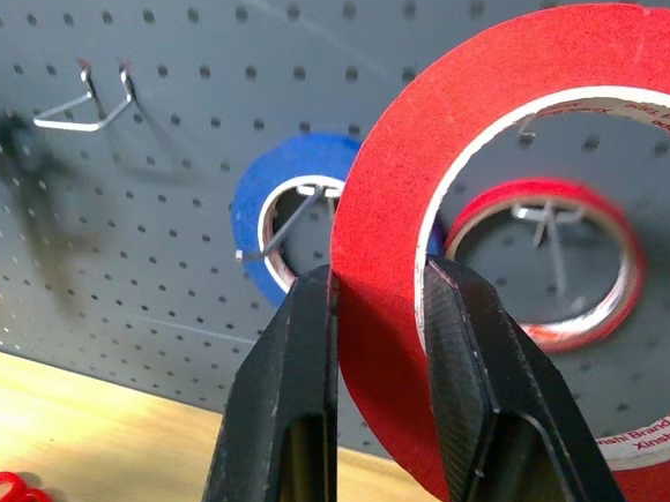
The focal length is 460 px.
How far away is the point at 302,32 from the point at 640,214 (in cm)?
16.1

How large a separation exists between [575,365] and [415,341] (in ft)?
0.62

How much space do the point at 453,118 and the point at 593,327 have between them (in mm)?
170

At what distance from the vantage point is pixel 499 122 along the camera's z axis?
3.64 inches

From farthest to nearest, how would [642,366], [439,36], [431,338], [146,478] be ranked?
[146,478], [642,366], [439,36], [431,338]

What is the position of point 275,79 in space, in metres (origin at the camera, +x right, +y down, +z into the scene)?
(-0.027, -0.079, 0.208)

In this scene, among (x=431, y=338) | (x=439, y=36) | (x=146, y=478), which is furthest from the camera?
(x=146, y=478)

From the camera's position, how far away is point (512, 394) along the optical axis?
6.2cm

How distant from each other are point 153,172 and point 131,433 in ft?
0.80

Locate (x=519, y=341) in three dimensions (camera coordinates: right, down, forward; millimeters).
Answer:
(29, 14, 71)

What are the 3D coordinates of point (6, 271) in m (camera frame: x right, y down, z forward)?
(-0.271, 0.017, 0.371)

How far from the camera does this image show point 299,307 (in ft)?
0.26

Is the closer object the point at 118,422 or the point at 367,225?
the point at 367,225

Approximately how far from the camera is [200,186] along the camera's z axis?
0.840 feet

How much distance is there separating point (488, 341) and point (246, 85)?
0.18 m

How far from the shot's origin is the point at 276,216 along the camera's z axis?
0.810 ft

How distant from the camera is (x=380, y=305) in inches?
3.75

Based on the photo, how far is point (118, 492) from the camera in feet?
1.13

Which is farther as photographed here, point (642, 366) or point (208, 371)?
point (208, 371)

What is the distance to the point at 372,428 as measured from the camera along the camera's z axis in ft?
0.32

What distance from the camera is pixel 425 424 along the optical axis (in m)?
0.09

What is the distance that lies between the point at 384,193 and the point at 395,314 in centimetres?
2.5

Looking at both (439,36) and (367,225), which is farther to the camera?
(439,36)
